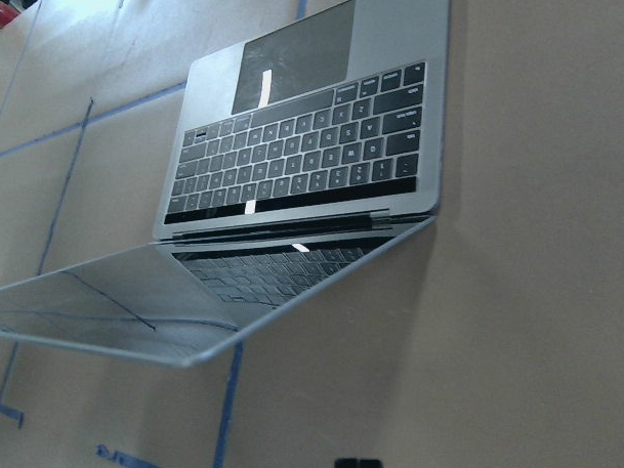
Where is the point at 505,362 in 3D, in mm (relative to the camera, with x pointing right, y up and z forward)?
(105, -70, 257)

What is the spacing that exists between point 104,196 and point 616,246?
1.763ft

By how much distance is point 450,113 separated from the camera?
0.326 meters

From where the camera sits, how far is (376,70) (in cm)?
37.0

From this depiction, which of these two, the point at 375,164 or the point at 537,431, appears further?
the point at 375,164

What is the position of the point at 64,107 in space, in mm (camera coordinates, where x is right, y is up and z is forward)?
(-393, 202, 753)

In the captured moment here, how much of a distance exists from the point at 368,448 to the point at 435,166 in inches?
7.17

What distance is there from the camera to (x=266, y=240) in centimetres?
38.9

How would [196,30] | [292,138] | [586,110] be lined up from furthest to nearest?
[196,30] > [292,138] > [586,110]

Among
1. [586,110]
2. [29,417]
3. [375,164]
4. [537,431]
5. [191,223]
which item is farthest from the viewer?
[29,417]

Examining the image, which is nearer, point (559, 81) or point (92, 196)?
point (559, 81)

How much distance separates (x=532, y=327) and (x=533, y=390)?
33 mm

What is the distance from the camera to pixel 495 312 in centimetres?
26.8

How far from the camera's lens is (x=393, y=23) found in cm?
37.5

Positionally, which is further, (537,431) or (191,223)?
(191,223)

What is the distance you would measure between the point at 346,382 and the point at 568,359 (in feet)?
0.433

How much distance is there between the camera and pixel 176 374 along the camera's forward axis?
40.7cm

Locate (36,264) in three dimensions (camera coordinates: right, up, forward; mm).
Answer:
(-367, -41, 632)

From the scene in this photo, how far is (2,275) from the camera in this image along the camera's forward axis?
686mm

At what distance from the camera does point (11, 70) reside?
0.986 m

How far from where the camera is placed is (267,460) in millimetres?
326

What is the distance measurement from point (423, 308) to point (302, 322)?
9.4 cm

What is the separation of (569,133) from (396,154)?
0.108m
